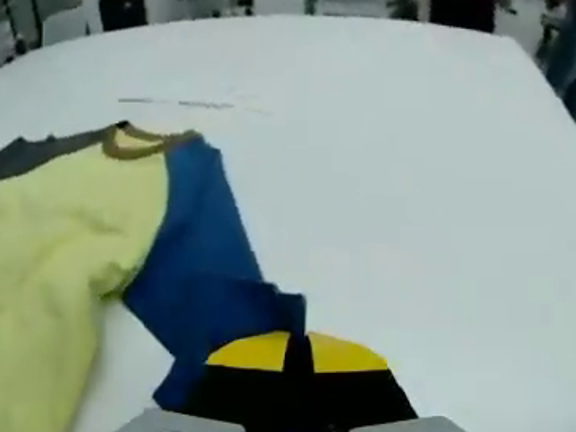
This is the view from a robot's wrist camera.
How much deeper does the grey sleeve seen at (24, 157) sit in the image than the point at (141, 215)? approx. 10.5 centimetres
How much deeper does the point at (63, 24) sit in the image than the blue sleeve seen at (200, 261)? approx. 115.6 centimetres
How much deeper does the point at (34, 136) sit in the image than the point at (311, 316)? approx. 23.3 centimetres
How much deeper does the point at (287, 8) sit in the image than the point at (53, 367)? approx. 182.1 centimetres
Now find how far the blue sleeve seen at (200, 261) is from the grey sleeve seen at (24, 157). approx. 36.4 centimetres
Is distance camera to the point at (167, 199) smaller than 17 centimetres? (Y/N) N
